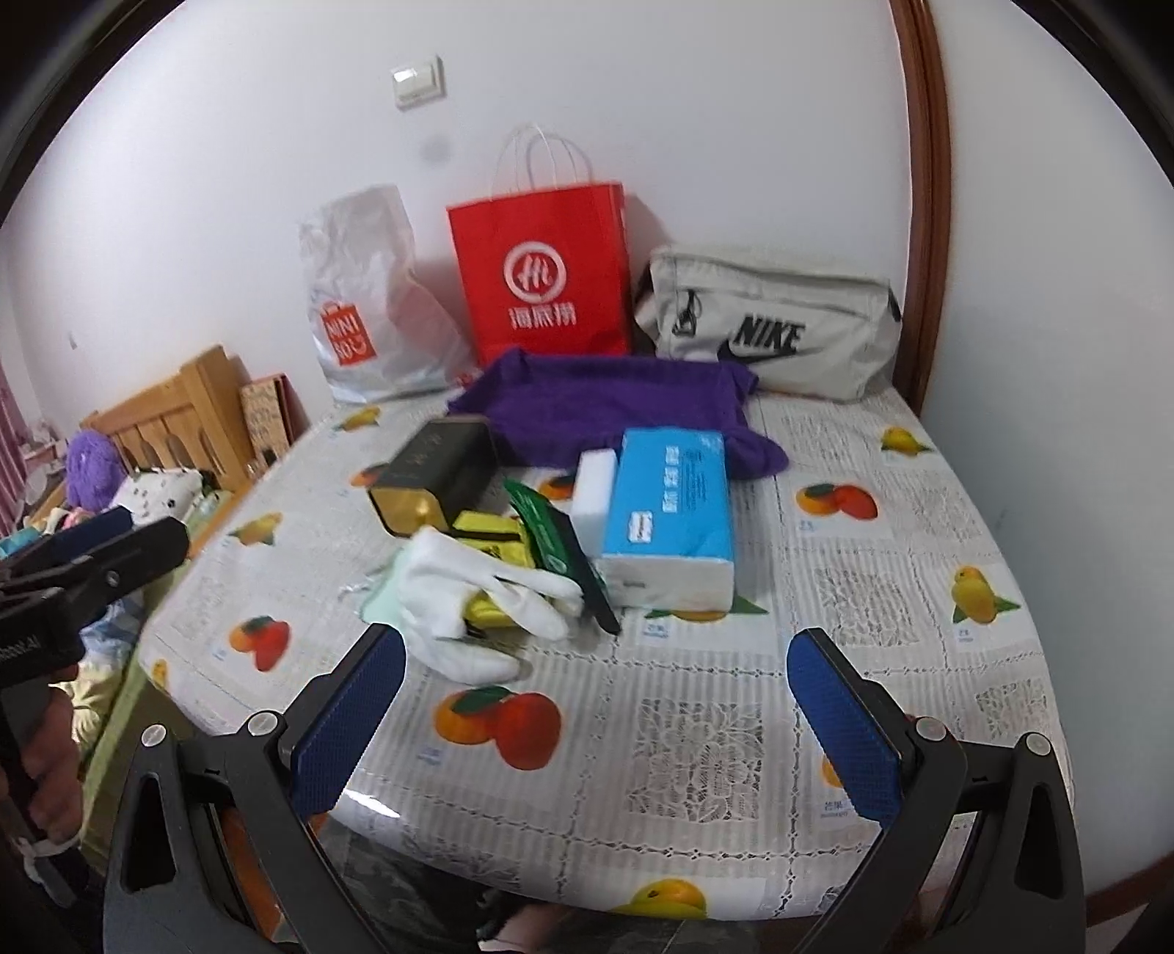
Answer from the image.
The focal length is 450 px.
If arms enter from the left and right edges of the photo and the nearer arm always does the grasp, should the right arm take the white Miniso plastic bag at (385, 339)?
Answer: no
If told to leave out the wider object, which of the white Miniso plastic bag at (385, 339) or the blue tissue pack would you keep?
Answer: the blue tissue pack
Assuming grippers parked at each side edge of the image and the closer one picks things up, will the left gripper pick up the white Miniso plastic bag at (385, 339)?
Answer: yes
